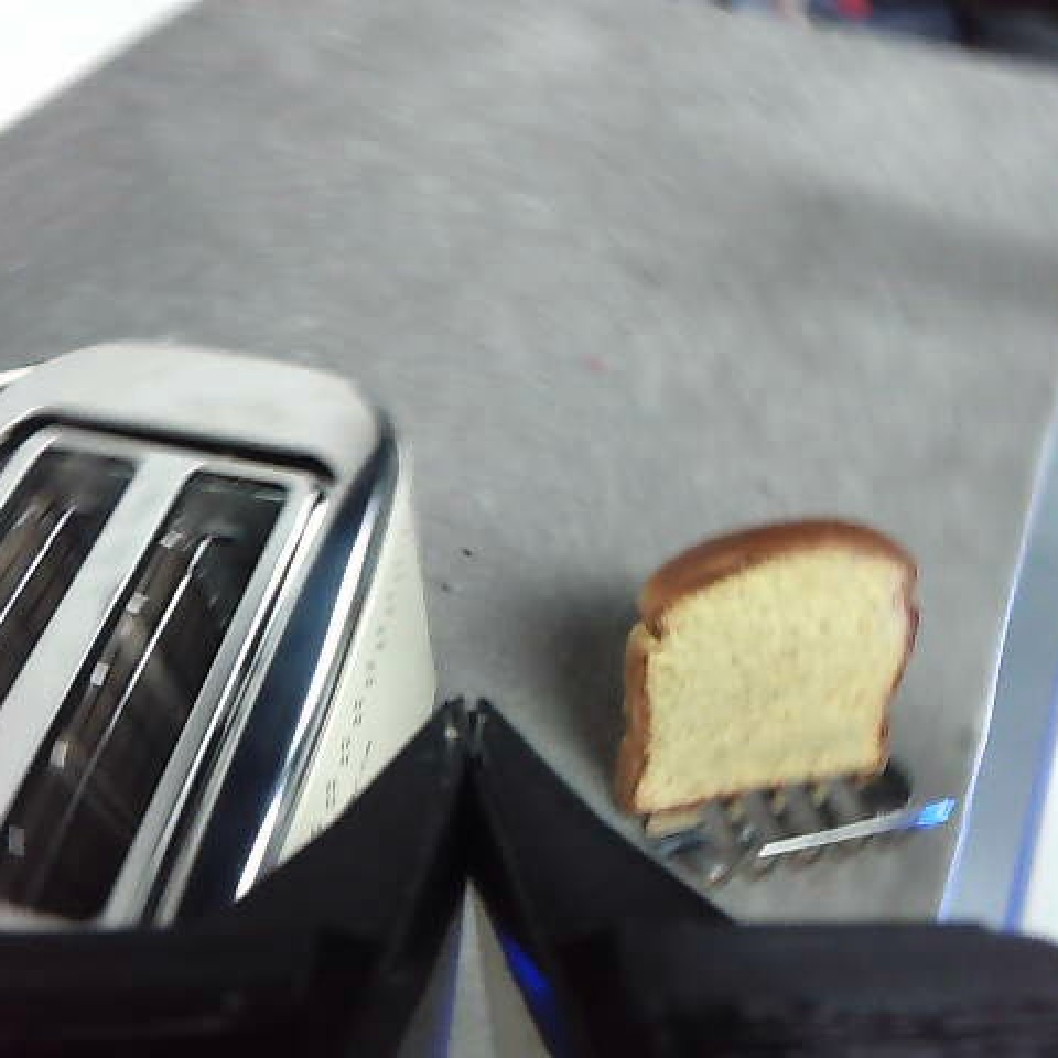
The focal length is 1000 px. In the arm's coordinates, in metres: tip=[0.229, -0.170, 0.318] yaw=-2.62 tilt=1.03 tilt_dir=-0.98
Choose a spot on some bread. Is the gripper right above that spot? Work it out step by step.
Bread: pixel (770, 640)
Going straight down, the gripper lands: below the image
Gap right in the image: about 0.089 m
Gap up in the image: about 0.149 m
Image right, in the arm's axes = (cos(yaw), sin(yaw)) = (cos(-2.62), sin(-2.62)) = (-0.867, -0.498)
Image up, in the arm's axes = (-sin(yaw), cos(yaw)) = (0.498, -0.867)
Move = gap right * image right + gap up * image up = 0.089 * (-0.867, -0.498) + 0.149 * (0.498, -0.867) = (-0.003, -0.174) m
Goal = tip + move = (0.229, -0.170) + (-0.003, -0.174) = (0.226, -0.344) m
Length of the move = sqrt((-0.003)^2 + (-0.174)^2) = 0.174 m
Lined up (within 0.02 m)? 0.174 >= 0.02, so no
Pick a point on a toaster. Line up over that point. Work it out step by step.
Toaster: pixel (124, 660)
Going straight down, the gripper lands: below the image
Gap right in the image: about -0.123 m
Gap up in the image: about 0.107 m
Image right, in the arm's axes = (cos(yaw), sin(yaw)) = (cos(-2.62), sin(-2.62)) = (-0.867, -0.498)
Image up, in the arm's axes = (-sin(yaw), cos(yaw)) = (0.498, -0.867)
Move = gap right * image right + gap up * image up = -0.123 * (-0.867, -0.498) + 0.107 * (0.498, -0.867) = (0.160, -0.032) m
Goal = tip + move = (0.229, -0.170) + (0.160, -0.032) = (0.389, -0.202) m
Length of the move = sqrt(0.160^2 + (-0.032)^2) = 0.163 m
Lined up before moving (within 0.02 m)? 0.163 >= 0.02, so no
